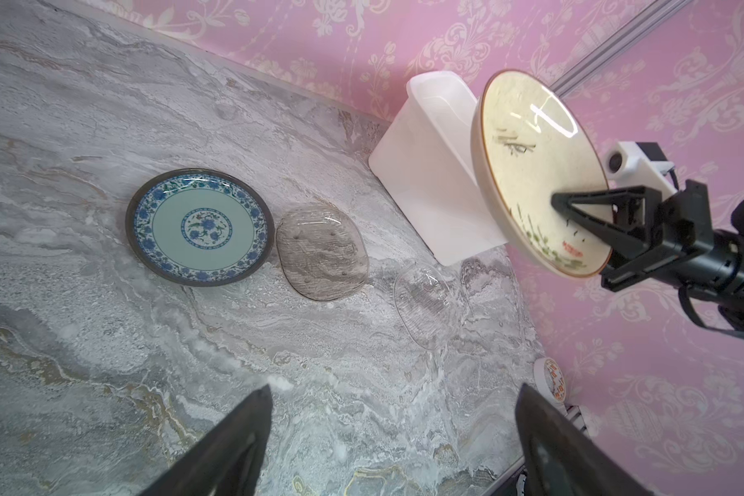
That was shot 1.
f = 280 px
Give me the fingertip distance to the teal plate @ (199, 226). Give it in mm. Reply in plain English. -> The straight-line distance between the gripper tips and the teal plate @ (199, 226) is 356 millimeters.
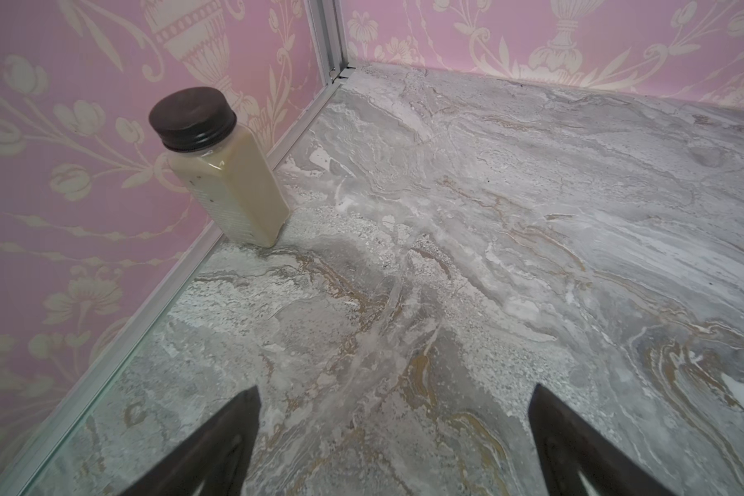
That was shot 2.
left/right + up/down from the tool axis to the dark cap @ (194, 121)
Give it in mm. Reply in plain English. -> The sideways and vertical offset from the gripper's axis to the dark cap @ (194, 121) is 109 millimeters to the left and 75 millimeters up.
